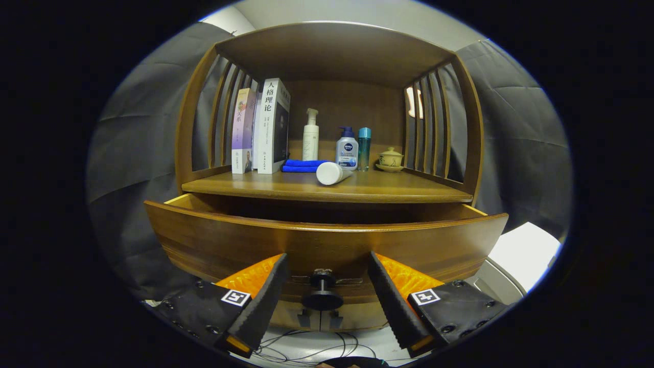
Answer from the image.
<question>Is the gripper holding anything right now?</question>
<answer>No, the gripper's jaws are open with nothing held between them.</answer>
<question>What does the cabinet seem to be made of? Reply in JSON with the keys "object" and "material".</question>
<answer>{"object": "cabinet", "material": "wood"}</answer>
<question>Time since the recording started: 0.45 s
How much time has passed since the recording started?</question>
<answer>0.45 seconds</answer>
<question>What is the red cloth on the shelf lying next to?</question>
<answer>The cloth is blue rather than red, and it lies next to a white tube.</answer>
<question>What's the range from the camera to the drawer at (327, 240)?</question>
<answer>134 millimetres</answer>
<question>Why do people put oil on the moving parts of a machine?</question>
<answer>Oil reduces friction between the parts, so they move smoothly and wear out more slowly.</answer>
